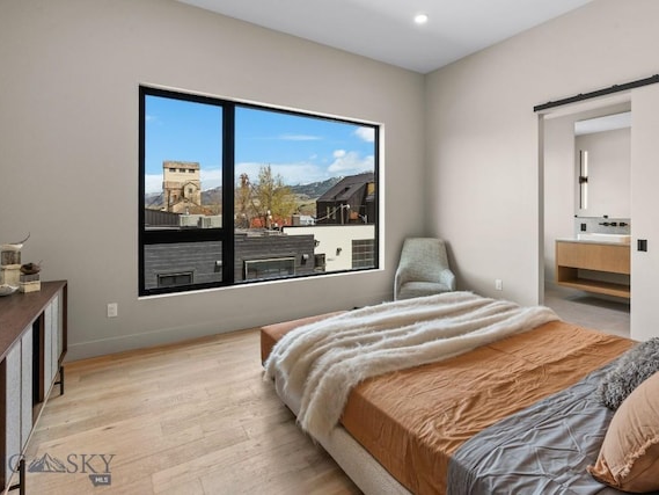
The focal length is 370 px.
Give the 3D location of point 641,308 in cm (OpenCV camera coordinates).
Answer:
(255, 50, 289)

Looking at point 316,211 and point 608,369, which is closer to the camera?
point 608,369

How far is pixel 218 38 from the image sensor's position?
3441mm

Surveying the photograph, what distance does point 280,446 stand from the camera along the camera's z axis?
1.87m

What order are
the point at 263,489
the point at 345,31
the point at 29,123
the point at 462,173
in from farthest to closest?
the point at 462,173 > the point at 345,31 > the point at 29,123 > the point at 263,489

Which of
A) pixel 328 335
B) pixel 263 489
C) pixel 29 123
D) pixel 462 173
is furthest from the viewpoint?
pixel 462 173

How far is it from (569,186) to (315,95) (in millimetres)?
3922

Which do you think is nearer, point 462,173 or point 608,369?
point 608,369

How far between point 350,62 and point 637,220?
326 cm

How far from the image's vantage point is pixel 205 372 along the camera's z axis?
8.95 ft

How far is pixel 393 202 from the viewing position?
4.64m

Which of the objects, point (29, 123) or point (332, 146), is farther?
point (332, 146)

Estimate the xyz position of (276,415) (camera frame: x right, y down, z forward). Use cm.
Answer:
(-31, 98, 215)

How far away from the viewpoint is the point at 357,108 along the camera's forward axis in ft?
14.1

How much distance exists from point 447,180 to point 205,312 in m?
3.23

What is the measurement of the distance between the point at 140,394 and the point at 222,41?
3.06m

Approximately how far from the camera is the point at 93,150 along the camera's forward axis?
296cm

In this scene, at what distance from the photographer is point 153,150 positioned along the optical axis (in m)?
3.36

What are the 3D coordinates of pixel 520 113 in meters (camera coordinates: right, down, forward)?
(2.00, -1.40, 3.74)

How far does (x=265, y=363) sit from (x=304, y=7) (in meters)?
3.05

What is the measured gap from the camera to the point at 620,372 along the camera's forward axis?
132cm

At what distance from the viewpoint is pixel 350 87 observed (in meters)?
4.25

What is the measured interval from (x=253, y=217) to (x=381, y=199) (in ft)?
5.45
